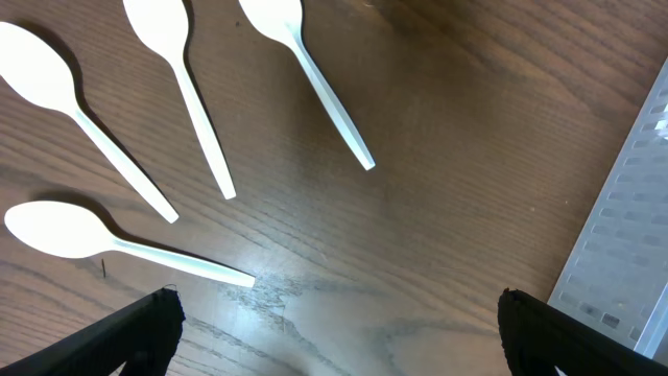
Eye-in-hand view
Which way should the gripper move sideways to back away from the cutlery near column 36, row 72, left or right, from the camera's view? right
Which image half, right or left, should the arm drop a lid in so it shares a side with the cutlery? left
